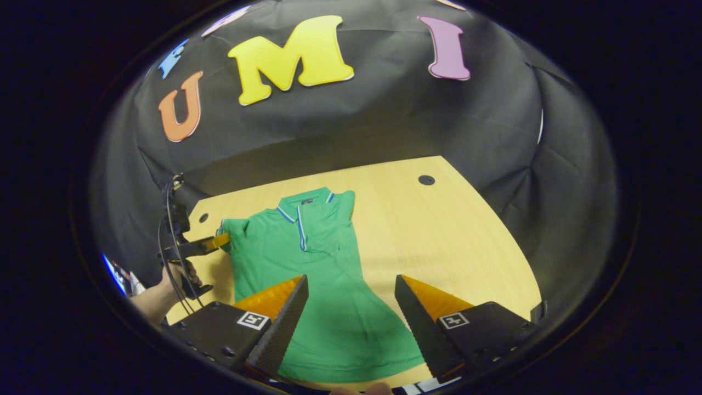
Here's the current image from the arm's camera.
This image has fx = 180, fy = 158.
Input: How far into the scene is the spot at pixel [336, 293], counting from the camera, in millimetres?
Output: 286
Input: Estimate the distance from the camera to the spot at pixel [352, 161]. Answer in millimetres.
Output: 603
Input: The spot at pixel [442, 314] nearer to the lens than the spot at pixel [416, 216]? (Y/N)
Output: Y
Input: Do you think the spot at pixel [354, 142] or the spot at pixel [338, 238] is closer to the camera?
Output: spot at pixel [338, 238]
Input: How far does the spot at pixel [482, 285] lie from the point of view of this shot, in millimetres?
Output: 243
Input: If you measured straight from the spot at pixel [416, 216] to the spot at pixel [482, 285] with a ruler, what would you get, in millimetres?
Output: 251
